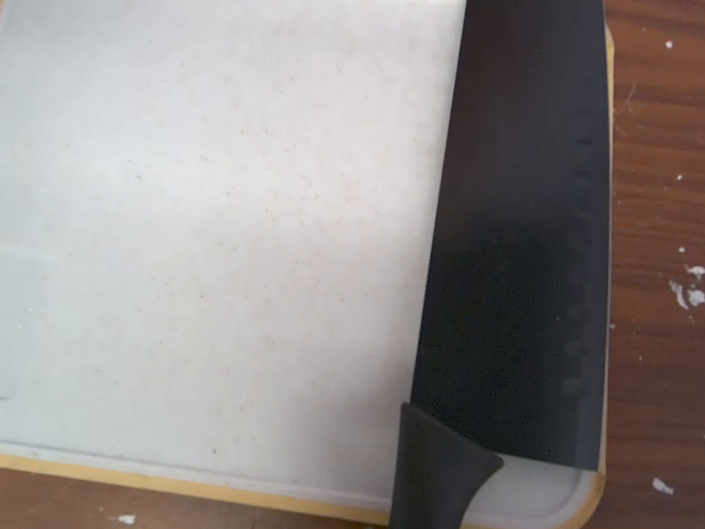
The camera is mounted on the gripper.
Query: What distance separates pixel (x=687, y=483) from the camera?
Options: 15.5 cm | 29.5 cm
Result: 15.5 cm
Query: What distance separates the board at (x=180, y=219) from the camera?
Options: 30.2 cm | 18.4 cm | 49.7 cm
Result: 18.4 cm
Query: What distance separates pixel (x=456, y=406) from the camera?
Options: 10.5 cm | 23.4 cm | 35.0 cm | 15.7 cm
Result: 15.7 cm
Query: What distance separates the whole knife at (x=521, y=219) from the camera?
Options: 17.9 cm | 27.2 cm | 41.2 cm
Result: 17.9 cm
